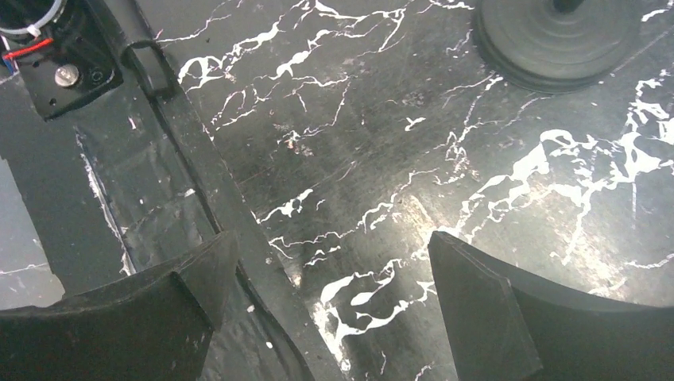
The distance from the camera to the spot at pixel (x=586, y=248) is 8.6 inches.
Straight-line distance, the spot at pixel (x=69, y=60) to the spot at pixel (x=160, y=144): 4.3 inches.
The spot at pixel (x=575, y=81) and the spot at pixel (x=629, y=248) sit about 4.6 inches from each other.
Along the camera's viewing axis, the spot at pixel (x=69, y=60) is 11.0 inches out.
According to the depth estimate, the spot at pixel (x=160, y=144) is 10.4 inches from the camera.
